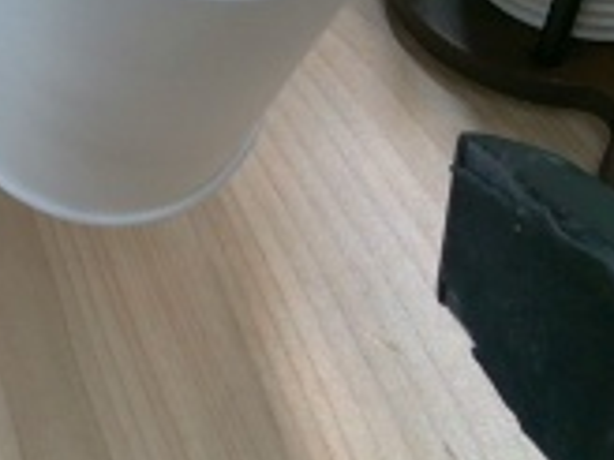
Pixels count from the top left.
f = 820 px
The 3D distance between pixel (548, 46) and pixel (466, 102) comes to 2.6 centimetres.
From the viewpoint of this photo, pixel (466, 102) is 23.4 centimetres away.
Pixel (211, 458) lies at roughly 19.2 centimetres from the camera.
